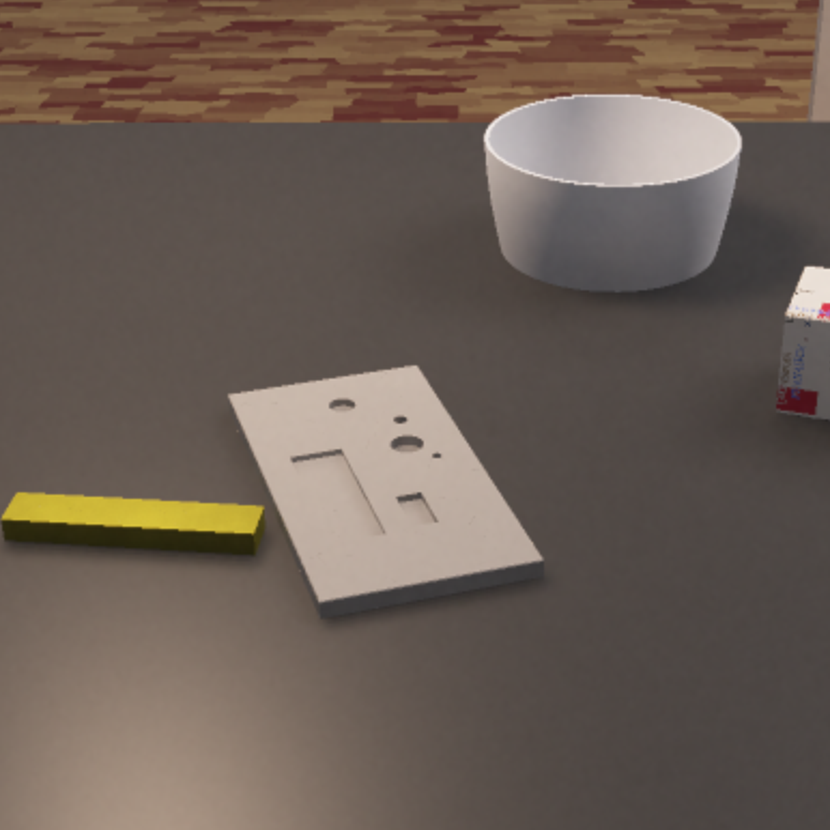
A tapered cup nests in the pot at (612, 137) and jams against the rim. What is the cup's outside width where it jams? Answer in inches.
6
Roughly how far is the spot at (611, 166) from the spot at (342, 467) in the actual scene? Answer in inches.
15
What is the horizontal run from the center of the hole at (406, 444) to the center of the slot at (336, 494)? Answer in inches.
2
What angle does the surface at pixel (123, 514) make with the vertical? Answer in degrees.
89
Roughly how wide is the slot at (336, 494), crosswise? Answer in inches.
1
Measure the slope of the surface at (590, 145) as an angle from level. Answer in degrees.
82
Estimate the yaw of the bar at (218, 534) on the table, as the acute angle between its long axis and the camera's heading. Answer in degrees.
82
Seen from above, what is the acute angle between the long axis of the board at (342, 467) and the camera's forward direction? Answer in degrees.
16
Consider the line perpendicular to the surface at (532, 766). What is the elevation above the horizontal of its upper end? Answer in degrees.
90
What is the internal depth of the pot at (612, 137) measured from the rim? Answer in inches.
3
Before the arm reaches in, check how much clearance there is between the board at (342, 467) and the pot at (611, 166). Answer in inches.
6
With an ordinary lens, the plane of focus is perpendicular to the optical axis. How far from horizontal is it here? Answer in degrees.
60
